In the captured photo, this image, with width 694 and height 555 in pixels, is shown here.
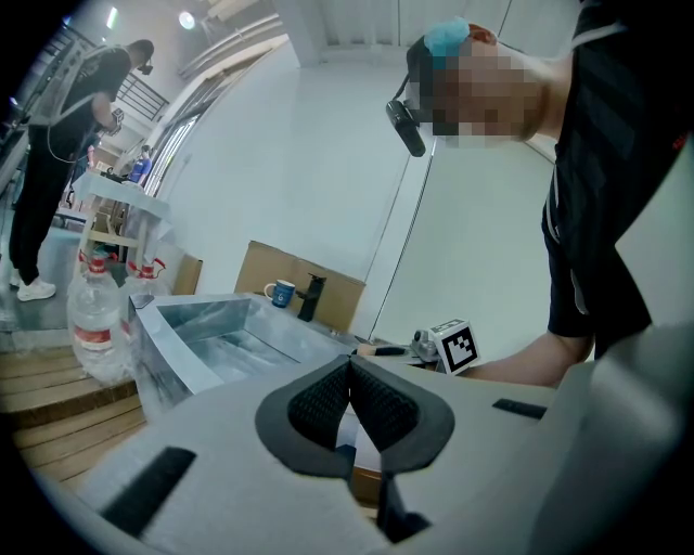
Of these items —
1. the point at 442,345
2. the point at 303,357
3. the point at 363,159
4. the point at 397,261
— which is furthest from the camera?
the point at 363,159

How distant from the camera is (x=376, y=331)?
866 mm

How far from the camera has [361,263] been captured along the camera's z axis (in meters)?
0.670

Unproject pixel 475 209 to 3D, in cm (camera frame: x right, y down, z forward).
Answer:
(77.6, -39.8, 79.6)

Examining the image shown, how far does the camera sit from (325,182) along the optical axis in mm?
731

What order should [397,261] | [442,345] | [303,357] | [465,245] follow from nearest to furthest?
[442,345]
[303,357]
[397,261]
[465,245]

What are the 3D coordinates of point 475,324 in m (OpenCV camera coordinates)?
(0.729, 0.279, 0.765)

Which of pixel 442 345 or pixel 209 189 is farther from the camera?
pixel 209 189

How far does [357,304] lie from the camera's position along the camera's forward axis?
63.6 centimetres

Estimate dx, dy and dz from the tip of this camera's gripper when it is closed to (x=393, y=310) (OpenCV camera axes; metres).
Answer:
(0.243, 0.137, 0.747)

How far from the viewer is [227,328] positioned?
0.469 m

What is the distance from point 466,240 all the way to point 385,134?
737 millimetres

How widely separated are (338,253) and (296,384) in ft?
2.100

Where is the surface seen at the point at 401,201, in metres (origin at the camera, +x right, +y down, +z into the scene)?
(0.237, -0.322, 0.648)

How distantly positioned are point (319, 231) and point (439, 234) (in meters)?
0.656

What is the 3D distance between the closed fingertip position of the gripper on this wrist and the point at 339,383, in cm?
2.7

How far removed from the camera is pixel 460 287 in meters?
0.800

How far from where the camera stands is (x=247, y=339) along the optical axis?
0.506 meters

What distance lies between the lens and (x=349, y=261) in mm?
680

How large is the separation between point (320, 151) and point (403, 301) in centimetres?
94.0

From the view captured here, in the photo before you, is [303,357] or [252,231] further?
[252,231]

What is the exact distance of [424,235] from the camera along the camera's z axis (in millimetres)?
844

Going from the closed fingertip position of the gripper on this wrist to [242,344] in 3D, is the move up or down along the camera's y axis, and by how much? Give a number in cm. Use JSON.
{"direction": "down", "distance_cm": 17.6}

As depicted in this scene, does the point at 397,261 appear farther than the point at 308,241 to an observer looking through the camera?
No

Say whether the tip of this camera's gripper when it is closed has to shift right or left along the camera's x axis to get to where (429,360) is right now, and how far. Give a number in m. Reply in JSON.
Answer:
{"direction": "right", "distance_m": 0.118}

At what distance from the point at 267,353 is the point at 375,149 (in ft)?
3.350

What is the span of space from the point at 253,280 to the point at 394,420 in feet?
2.713
